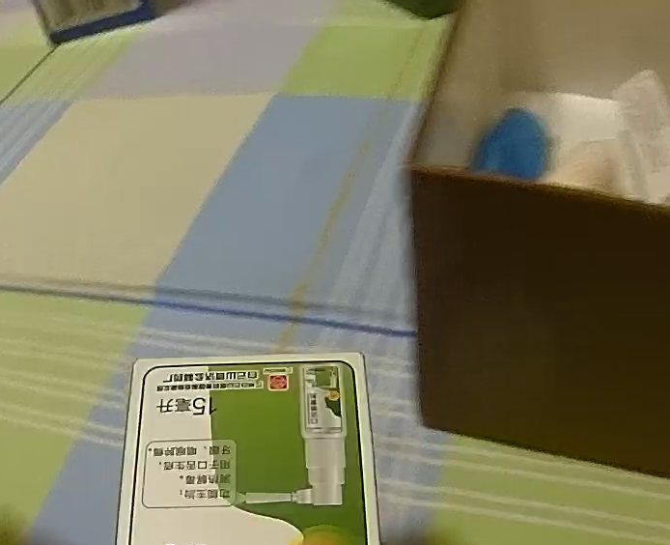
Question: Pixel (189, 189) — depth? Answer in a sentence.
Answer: Pixel (189, 189) sits about 37.7 cm away.

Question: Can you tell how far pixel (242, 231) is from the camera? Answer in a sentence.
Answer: The depth is 34.8 cm.

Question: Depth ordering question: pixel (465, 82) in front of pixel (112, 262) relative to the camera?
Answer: yes

